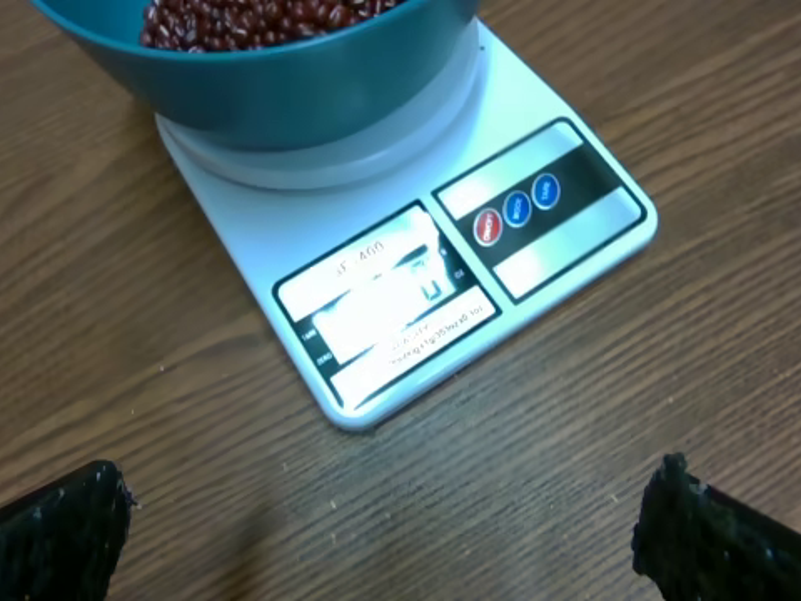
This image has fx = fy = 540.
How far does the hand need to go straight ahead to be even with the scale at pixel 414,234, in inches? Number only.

5.1

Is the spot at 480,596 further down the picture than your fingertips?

yes

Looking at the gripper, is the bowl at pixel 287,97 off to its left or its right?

left

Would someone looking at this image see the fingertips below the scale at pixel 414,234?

yes

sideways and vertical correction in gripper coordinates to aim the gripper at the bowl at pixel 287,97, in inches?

left: 1.2, up: 2.2

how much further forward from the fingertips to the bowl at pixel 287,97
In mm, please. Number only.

99

